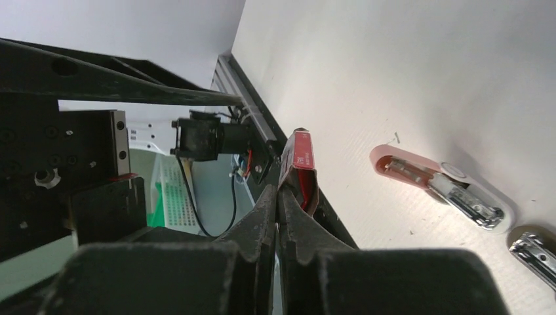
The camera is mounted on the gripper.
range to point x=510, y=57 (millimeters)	208
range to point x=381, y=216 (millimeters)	304
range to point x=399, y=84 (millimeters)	289
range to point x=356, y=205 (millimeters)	336
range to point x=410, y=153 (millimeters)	234
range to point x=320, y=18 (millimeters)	399
